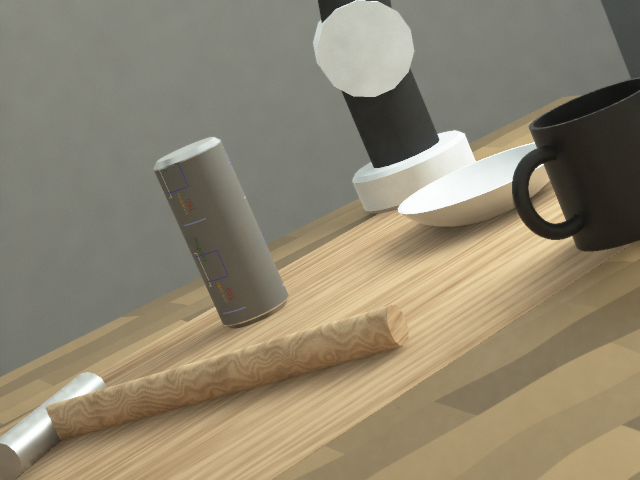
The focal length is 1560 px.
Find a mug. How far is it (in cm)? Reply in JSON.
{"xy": [588, 168], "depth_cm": 91.2}
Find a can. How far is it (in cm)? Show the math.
Location: (221, 233)
Opposite edges: (183, 147), (260, 320)
Size in the image = √((260 − 183)² + (320 − 147)²) = 189 px
Actual size ≈ 13.7 cm
Depth = focal length × actual size / size in the image = 1560 × 13.7 / 189 = 113.1 cm
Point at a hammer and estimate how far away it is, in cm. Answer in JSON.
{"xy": [194, 383], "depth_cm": 95.9}
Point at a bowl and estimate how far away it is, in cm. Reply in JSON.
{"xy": [471, 186], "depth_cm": 121.8}
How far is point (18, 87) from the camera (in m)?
4.54
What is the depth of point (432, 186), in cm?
121.8
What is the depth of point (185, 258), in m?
4.62
